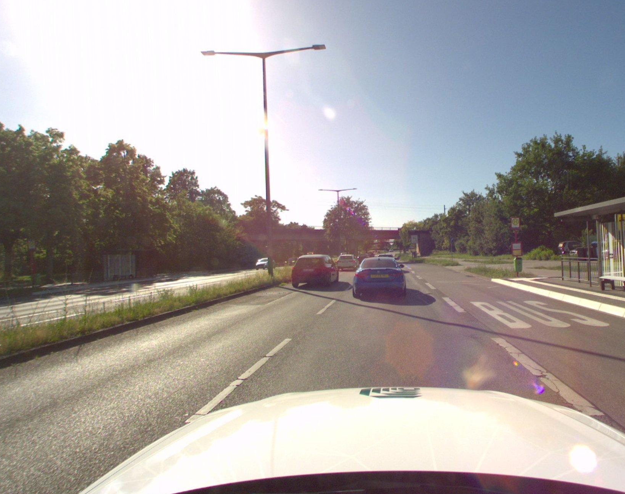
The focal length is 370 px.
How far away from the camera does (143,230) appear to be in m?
39.7

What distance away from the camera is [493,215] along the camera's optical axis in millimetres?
37785

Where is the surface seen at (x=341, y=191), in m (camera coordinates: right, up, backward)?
(5.33, 9.05, -61.38)

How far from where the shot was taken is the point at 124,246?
136 feet

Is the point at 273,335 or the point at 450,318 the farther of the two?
the point at 450,318

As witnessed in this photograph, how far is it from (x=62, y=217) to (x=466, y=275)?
94.5 feet

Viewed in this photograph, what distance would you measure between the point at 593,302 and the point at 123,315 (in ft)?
38.2

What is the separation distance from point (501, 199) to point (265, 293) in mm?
33866

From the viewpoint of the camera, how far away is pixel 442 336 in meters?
6.53

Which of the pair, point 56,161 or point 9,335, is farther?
point 56,161

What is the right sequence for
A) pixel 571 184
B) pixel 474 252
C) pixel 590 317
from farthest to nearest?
pixel 474 252, pixel 571 184, pixel 590 317

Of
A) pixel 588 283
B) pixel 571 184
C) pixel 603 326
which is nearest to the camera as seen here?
pixel 603 326

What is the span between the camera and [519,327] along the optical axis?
6780mm

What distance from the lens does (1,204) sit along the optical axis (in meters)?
29.8

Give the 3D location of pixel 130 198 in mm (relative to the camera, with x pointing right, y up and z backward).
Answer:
(-17303, 4766, -40880)

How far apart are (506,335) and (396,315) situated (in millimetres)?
3084

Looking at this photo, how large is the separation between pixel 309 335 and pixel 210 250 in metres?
49.1

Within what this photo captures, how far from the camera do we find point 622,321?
6769 millimetres

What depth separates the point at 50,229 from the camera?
3138 centimetres

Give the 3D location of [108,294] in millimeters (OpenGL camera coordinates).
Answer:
(-9808, -2372, -20926)

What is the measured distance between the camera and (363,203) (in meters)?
62.5

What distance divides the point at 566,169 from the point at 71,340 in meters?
42.9
